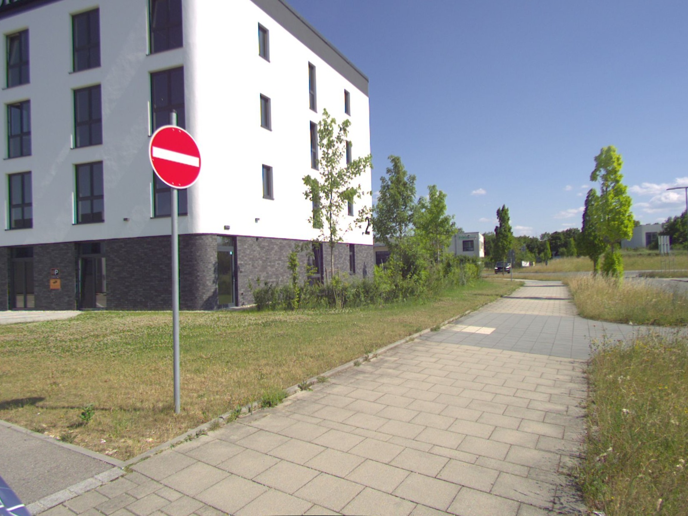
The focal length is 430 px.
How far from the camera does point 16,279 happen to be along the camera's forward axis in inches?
757

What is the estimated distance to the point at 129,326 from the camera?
37.3 ft

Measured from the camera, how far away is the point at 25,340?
31.3ft

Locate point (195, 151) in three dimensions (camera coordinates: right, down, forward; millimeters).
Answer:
(-1552, -1083, 4394)

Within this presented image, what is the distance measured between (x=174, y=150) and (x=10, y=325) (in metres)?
13.8

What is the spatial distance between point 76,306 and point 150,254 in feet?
14.8

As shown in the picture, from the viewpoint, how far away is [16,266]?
1917 cm

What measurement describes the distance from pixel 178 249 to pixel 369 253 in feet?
51.8

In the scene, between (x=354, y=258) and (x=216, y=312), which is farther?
(x=354, y=258)

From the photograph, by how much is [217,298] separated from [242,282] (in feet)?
5.40

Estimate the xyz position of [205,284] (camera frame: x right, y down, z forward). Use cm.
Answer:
(-524, 96, 1596)

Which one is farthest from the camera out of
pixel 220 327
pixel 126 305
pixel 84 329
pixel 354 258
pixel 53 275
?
pixel 354 258

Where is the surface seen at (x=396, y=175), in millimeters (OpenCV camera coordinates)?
(2548, -3912, 21165)

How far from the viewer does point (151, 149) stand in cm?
393

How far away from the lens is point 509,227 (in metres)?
47.7

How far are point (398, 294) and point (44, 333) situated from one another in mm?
10547

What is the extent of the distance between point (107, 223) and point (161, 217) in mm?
2614

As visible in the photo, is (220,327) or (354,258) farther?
(354,258)

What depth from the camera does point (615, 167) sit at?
17663mm

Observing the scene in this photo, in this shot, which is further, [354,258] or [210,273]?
[354,258]

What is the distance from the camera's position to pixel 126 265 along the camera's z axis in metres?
16.8

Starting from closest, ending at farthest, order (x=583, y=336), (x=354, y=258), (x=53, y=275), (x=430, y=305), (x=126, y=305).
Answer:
1. (x=583, y=336)
2. (x=430, y=305)
3. (x=126, y=305)
4. (x=53, y=275)
5. (x=354, y=258)

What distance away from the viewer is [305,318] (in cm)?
1122
